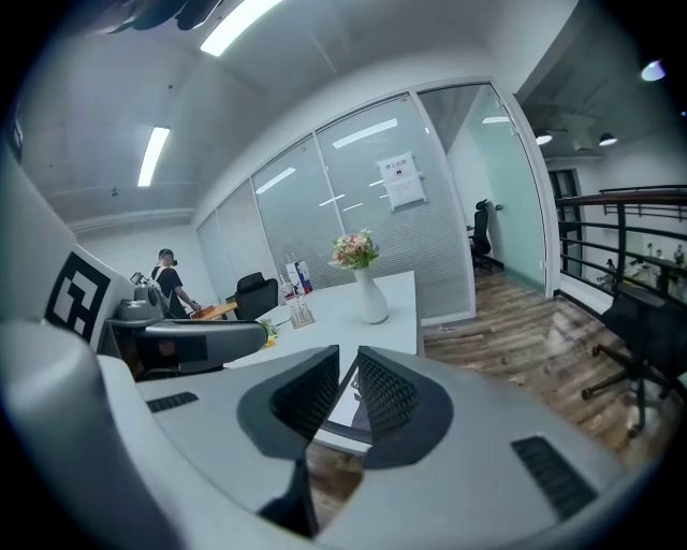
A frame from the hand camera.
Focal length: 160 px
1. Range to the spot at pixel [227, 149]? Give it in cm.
186 cm or so.
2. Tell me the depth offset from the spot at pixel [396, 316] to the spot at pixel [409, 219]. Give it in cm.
Roughly 81 cm farther from the camera.
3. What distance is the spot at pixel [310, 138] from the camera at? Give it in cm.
145 cm.
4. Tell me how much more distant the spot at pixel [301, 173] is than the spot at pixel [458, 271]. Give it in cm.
It's 29 cm deeper.
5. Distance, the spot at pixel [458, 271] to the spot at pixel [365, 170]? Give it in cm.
roughly 127 cm
